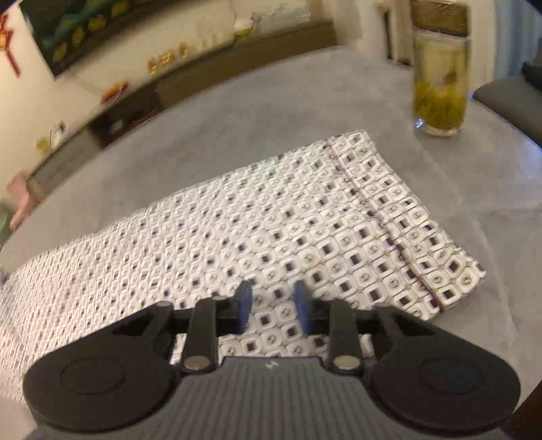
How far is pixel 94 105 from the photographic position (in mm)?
1362

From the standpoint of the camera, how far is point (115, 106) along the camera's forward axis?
1233 mm

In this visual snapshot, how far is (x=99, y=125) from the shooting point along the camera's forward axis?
1.328m

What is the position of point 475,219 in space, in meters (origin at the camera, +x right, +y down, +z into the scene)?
(0.135, -0.010, 0.131)

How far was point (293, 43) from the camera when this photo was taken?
4.072 ft

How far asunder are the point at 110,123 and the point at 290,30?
1.349 meters

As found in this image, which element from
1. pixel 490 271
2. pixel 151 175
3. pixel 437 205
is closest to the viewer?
pixel 490 271

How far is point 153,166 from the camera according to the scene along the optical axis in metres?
0.304

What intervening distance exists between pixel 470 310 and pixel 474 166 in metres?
0.126

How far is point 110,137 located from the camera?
1395 mm

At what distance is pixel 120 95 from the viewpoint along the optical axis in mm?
1279

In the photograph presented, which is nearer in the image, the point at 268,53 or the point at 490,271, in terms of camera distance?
the point at 490,271

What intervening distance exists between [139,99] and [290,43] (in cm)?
105.4

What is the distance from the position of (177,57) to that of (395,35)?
1.511 metres

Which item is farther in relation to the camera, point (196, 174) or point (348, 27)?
point (348, 27)

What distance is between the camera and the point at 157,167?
0.974 ft

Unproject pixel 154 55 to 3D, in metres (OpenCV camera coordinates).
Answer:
(-0.826, -1.239, 1.296)

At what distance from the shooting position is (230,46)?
3.923 ft

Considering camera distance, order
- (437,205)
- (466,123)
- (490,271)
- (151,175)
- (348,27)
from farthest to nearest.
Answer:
1. (348,27)
2. (151,175)
3. (466,123)
4. (437,205)
5. (490,271)

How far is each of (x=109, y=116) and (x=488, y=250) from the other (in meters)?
1.971

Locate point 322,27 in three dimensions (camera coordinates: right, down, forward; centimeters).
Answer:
(30.6, -129.6, 119.2)

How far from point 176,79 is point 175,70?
0.238ft

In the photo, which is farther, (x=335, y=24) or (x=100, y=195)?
(x=335, y=24)
